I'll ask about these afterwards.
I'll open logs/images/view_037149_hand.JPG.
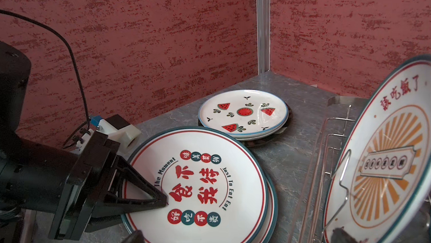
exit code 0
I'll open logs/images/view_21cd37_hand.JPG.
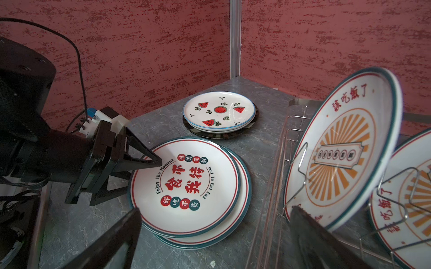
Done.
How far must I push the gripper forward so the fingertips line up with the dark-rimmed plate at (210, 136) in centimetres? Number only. 27.2
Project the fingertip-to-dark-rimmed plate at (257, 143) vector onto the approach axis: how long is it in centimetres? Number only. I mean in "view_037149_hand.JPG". 26.7
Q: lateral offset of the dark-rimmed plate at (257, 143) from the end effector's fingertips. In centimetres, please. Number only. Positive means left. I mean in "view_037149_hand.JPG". -4.9
